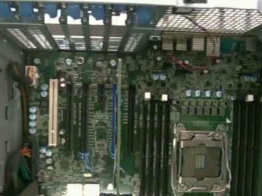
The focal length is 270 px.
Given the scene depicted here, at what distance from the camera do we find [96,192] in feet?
1.107

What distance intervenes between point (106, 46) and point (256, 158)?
25.2cm

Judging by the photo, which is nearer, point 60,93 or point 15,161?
point 15,161

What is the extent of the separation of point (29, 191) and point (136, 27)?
0.205 meters

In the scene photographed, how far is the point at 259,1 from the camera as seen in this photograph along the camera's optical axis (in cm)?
22.6

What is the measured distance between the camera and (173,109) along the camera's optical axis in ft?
1.192

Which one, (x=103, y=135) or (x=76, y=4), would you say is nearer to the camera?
(x=76, y=4)

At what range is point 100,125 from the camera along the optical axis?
1.148 feet

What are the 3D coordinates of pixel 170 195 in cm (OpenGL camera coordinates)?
(5.4, -13.3, -35.7)

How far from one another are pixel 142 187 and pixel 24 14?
25.1 cm

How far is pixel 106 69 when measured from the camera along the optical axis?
355mm

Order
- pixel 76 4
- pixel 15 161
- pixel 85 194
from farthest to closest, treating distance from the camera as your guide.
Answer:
pixel 85 194 → pixel 15 161 → pixel 76 4

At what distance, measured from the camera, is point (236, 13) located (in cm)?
27.5

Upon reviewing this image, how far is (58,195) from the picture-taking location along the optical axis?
0.336 meters

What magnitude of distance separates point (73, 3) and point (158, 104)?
0.591 ft

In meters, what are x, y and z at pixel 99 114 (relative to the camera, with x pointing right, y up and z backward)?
(-0.043, -0.023, -0.350)

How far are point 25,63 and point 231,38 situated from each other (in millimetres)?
267

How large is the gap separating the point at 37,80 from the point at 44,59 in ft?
0.098

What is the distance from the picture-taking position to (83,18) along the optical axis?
0.798 feet

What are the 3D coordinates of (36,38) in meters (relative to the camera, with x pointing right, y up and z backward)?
(-0.104, 0.065, -0.288)

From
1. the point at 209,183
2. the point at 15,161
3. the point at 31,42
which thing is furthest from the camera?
the point at 209,183

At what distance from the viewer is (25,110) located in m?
0.332

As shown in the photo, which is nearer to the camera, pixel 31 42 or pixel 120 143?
pixel 31 42
